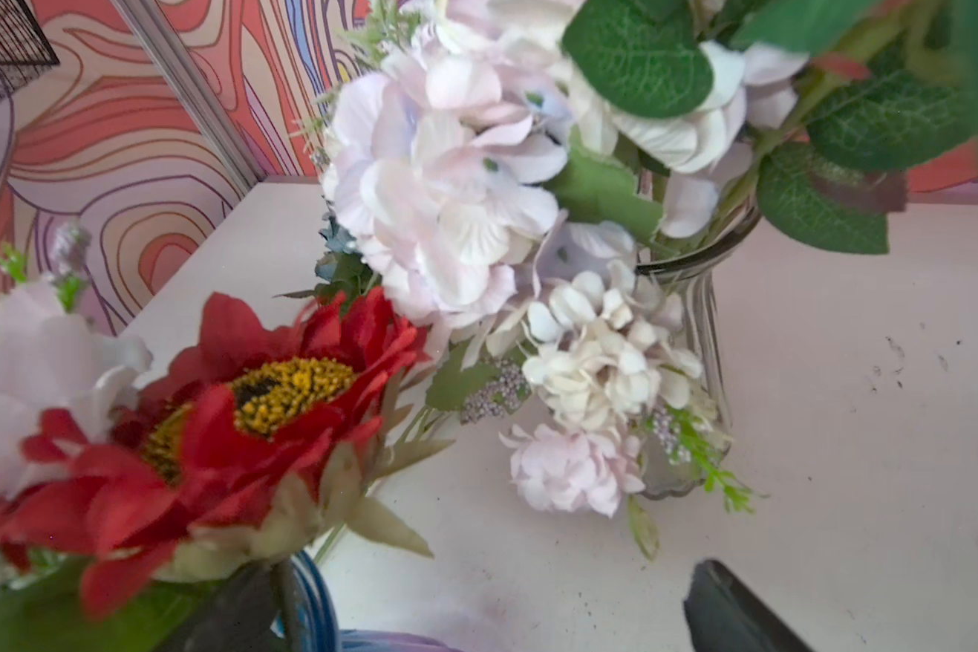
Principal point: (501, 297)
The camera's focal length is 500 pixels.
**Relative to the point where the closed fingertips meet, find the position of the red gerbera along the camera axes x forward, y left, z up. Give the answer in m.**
0.020, 0.048, 0.031

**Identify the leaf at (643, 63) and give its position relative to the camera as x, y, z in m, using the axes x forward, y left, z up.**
0.105, -0.035, 0.048

